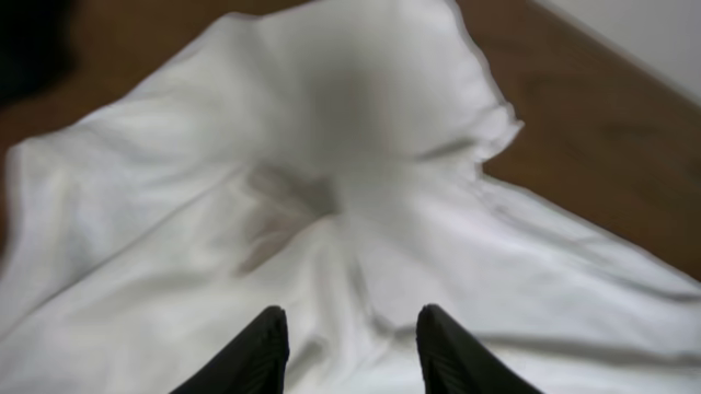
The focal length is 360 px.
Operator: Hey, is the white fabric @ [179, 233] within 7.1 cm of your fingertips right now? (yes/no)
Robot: no
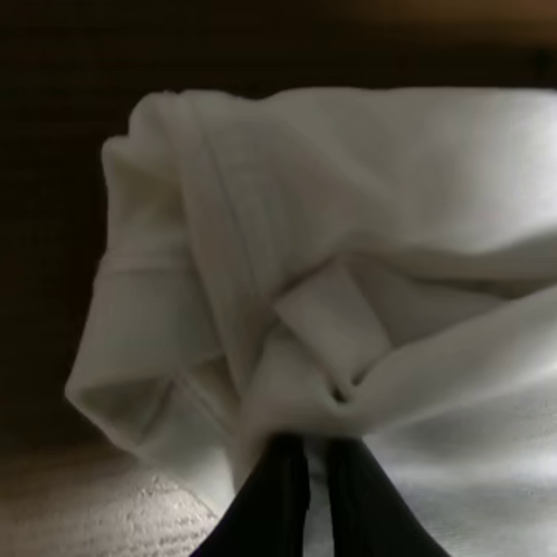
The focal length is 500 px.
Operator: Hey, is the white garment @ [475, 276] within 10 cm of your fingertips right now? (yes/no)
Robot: yes
